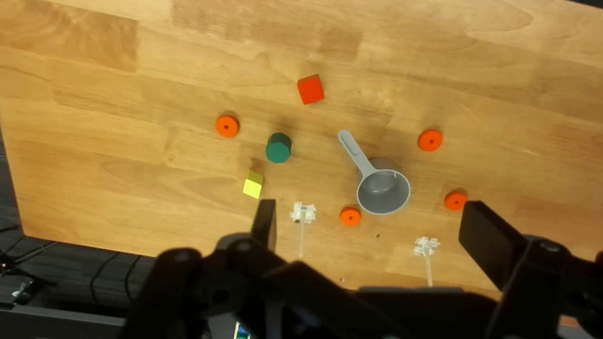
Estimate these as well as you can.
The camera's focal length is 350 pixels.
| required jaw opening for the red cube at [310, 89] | 3.5 cm. |
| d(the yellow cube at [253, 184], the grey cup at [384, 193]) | 23.1 cm. |
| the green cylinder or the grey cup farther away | The grey cup. |
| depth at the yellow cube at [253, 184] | 57.6 cm. |
